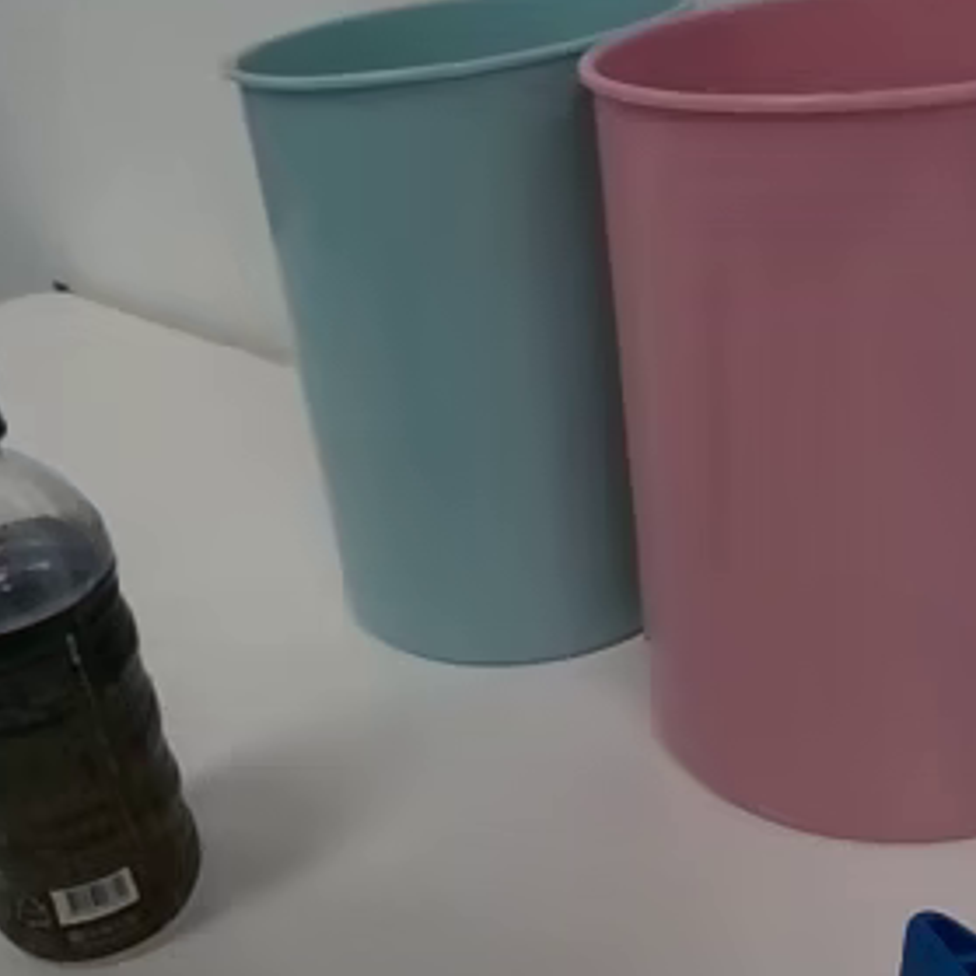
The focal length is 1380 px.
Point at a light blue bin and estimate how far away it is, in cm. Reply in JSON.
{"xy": [435, 225], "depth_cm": 43.9}
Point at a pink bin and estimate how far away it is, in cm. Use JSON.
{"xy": [897, 348], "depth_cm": 33.2}
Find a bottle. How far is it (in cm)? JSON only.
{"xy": [5, 613], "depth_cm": 36.0}
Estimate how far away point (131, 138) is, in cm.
90.1
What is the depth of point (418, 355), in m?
0.465
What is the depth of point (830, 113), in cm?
30.8
